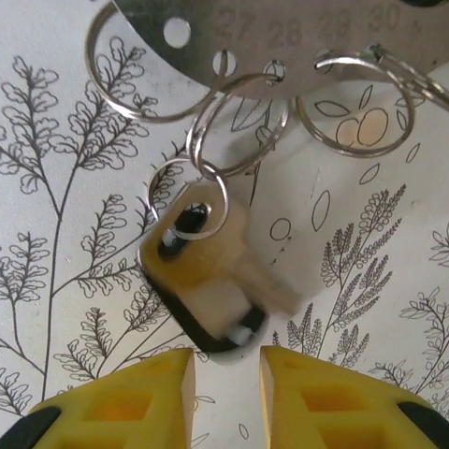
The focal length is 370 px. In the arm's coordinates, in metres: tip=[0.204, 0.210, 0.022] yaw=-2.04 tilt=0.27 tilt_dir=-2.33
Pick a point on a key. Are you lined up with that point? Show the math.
Key: pixel (202, 281)
Going straight down, the gripper lands at: (219, 337)
Error right in the image ≈ -0.003 m
Error up in the image ≈ 0.020 m
Image right, in the arm's axes = (cos(yaw), sin(yaw)) = (cos(-2.04), sin(-2.04)) = (-0.452, -0.892)
Image up, in the arm's axes = (-sin(yaw), cos(yaw)) = (0.892, -0.452)
Move = error right × image right + error up × image up = -0.003 × (-0.452, -0.892) + 0.020 × (0.892, -0.452) = (0.019, -0.006) m
New position = tip + move = (0.204, 0.210) + (0.019, -0.006) = (0.223, 0.204) m
Length of the move = √(0.019² + (-0.006)²) = 0.01992 m
Lined up (within 0.02 m)? 0.01992 < 0.02, so yes
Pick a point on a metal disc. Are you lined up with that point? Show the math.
Metal disc: pixel (296, 28)
Going straight down, the gripper lands at: (219, 337)
Error right in the image ≈ 0.017 m
Error up in the image ≈ 0.076 m
Image right, in the arm's axes = (cos(yaw), sin(yaw)) = (cos(-2.04), sin(-2.04)) = (-0.452, -0.892)
Image up, in the arm's axes = (-sin(yaw), cos(yaw)) = (0.892, -0.452)
Move = error right × image right + error up × image up = 0.017 × (-0.452, -0.892) + 0.076 × (0.892, -0.452) = (0.060, -0.050) m
New position = tip + move = (0.204, 0.210) + (0.060, -0.050) = (0.264, 0.160) m
Length of the move = √(0.060² + (-0.050)²) = 0.078 m
Lined up (within 0.02 m)? 0.078 ≥ 0.02, so no
